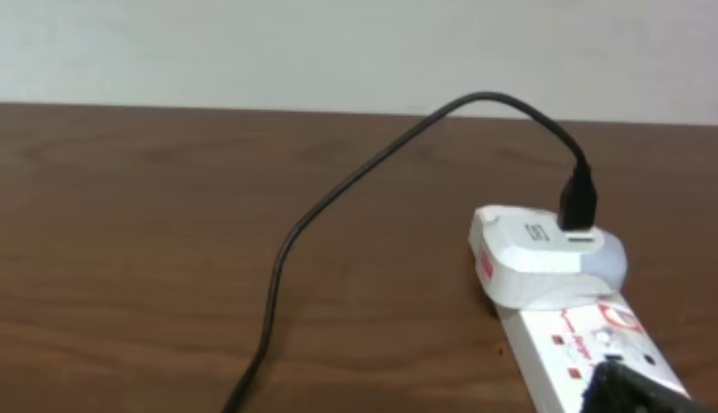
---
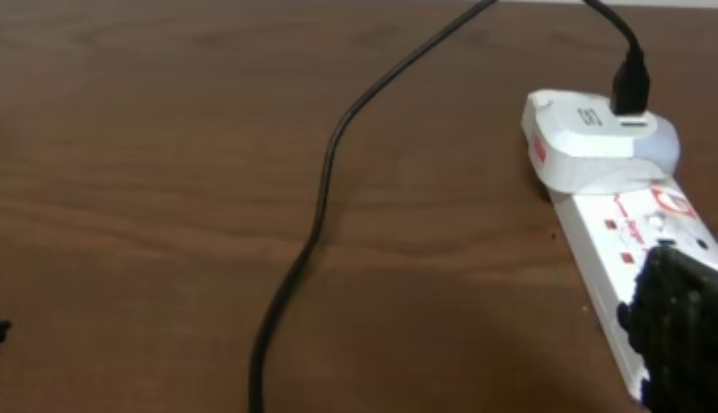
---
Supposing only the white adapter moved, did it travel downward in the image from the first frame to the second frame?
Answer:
no
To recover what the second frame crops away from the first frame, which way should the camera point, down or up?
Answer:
up
